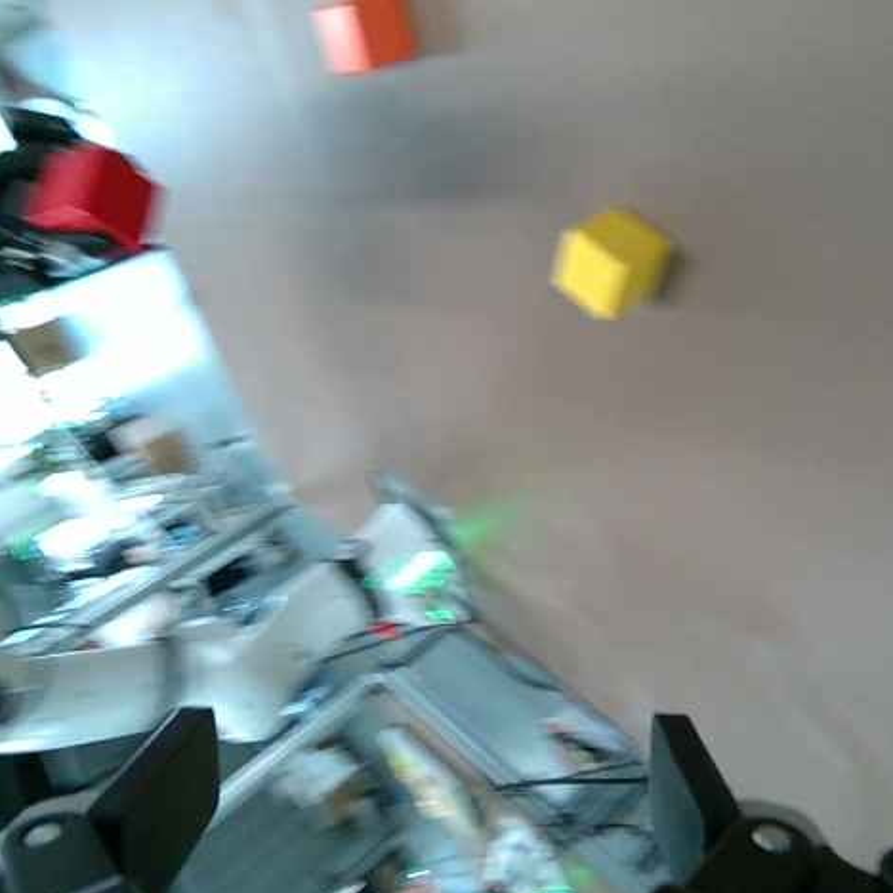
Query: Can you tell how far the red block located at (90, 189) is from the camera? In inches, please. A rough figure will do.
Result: 17in
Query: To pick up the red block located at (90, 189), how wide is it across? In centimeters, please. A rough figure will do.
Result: 7cm
